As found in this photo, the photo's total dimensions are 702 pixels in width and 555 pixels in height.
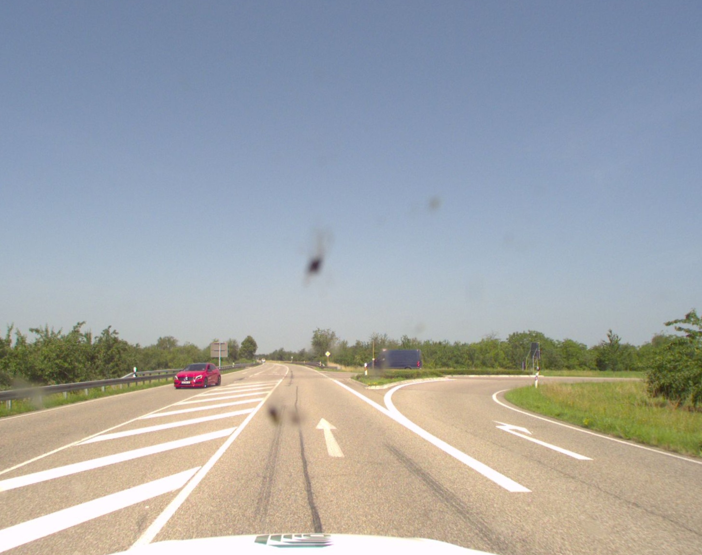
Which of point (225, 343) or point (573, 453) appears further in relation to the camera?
point (225, 343)

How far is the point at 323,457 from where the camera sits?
23.2 feet

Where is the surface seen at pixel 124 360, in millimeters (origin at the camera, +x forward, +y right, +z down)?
(33200, -17317, 6107)

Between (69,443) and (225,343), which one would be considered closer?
(69,443)

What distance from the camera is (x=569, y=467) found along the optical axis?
22.9ft

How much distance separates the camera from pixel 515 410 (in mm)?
15833

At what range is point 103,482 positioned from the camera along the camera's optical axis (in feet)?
17.3

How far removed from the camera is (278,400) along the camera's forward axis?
1760cm

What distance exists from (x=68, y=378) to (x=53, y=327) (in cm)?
327

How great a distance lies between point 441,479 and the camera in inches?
234

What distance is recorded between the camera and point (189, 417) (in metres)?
12.0

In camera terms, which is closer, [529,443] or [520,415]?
[529,443]

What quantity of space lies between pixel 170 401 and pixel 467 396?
12871 millimetres

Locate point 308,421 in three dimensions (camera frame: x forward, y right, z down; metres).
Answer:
(11.37, -1.10, 3.57)

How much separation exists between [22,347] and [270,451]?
24510mm

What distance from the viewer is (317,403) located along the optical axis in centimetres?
1607

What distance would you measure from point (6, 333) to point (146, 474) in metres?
25.2

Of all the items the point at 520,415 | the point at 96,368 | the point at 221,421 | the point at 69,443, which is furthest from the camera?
the point at 96,368

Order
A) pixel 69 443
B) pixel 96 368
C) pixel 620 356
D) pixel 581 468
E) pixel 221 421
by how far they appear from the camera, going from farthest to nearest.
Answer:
pixel 620 356
pixel 96 368
pixel 221 421
pixel 69 443
pixel 581 468

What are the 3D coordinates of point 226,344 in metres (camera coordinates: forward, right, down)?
(65.18, -18.20, 9.42)

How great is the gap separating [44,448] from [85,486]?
3286mm

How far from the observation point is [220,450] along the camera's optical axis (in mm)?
7485

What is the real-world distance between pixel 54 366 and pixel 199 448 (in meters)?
19.7
